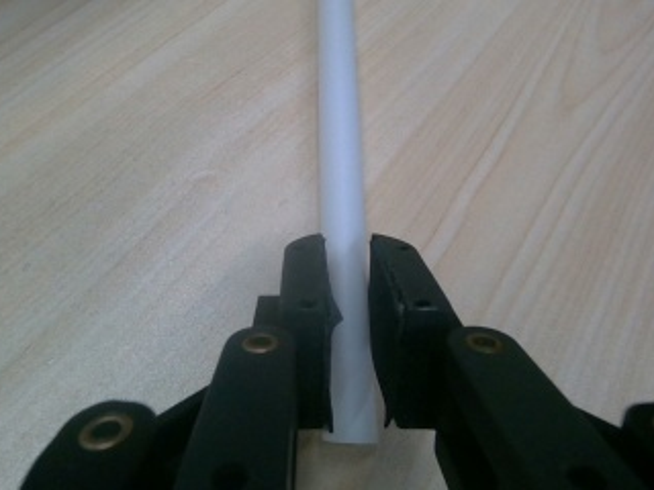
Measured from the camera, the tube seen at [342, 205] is 0.107 meters away.
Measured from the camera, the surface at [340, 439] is 0.089 meters away.
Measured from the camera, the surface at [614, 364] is 0.124 meters away.
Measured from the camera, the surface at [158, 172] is 0.123 meters away.
